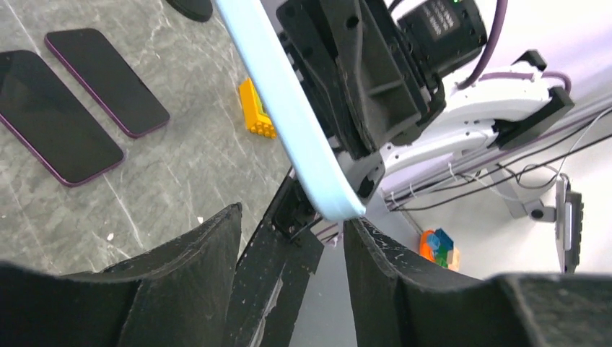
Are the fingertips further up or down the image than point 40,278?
up
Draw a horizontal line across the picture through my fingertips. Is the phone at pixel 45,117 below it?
no
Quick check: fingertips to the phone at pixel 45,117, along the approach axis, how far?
157 mm
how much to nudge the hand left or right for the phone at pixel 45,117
left 256 mm
